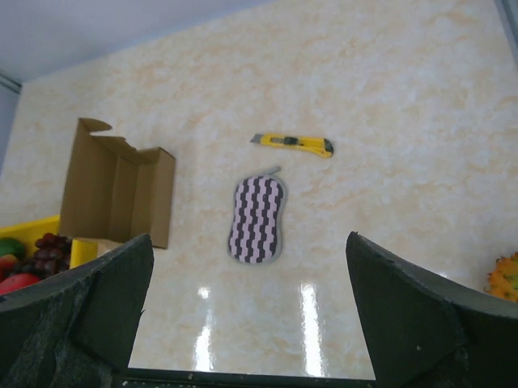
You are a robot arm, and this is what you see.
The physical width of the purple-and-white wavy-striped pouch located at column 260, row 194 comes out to 77 mm.
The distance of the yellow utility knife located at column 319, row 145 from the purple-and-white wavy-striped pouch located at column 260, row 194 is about 126 mm.
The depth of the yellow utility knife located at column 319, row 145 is 522 mm.
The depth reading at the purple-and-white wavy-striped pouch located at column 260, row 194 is 521 mm.
